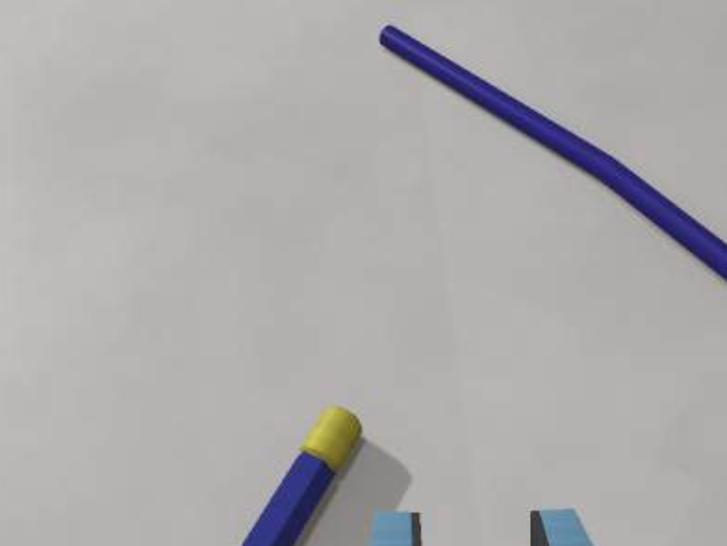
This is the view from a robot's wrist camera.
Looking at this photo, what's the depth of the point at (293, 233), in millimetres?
238
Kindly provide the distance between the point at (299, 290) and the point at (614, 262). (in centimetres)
7.5
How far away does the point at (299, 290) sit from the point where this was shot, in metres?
0.226
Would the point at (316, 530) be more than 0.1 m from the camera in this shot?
Yep.
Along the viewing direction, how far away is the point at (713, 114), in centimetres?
25.0
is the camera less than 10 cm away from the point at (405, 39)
Nope.
